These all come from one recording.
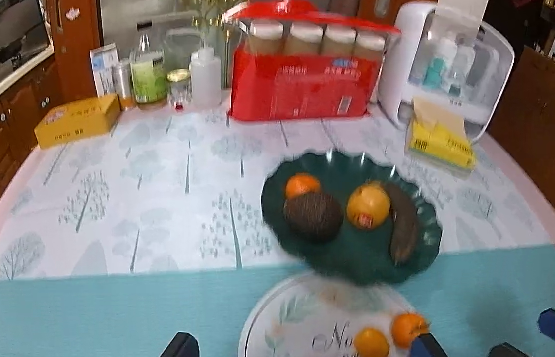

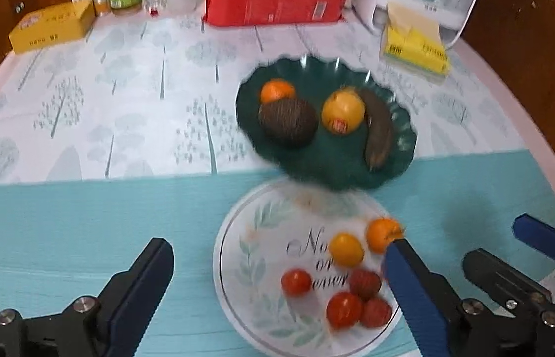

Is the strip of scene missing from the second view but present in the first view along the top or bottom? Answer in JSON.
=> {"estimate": "top"}
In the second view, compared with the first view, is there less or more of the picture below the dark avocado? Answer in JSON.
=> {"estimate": "more"}
